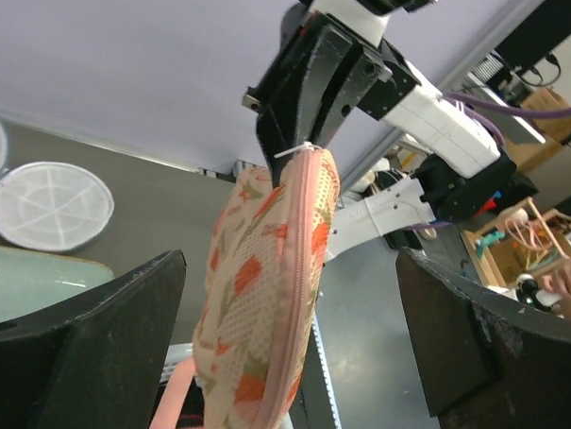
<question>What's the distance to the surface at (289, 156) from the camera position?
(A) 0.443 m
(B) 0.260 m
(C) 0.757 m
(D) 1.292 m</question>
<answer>B</answer>
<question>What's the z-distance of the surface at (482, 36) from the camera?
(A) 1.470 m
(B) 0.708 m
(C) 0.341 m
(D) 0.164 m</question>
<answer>B</answer>
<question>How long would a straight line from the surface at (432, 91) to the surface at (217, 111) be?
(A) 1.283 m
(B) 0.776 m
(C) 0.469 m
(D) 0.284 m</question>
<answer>C</answer>
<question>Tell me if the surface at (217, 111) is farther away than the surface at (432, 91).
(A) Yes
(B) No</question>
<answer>A</answer>
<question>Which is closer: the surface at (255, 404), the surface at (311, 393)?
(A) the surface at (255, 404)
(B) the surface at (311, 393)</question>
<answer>A</answer>
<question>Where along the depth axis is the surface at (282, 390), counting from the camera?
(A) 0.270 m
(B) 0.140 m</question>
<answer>B</answer>
